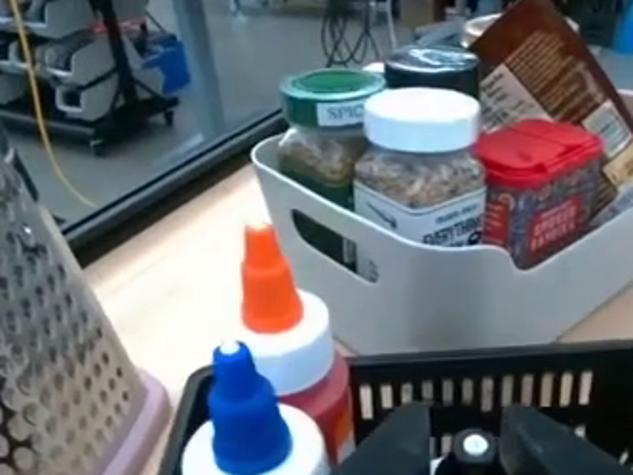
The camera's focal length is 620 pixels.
* **depth order the black basket vs the red can - farther:** The red can.
